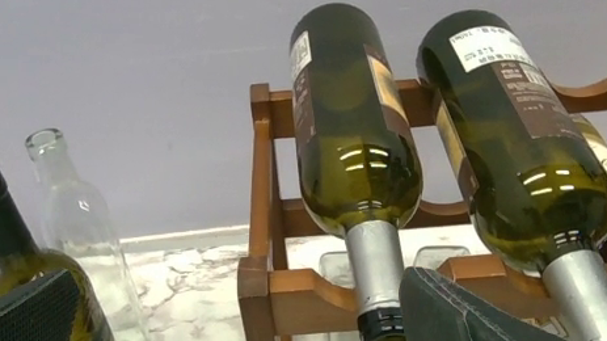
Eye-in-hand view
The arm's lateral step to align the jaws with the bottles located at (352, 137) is 6.0 cm to the right.
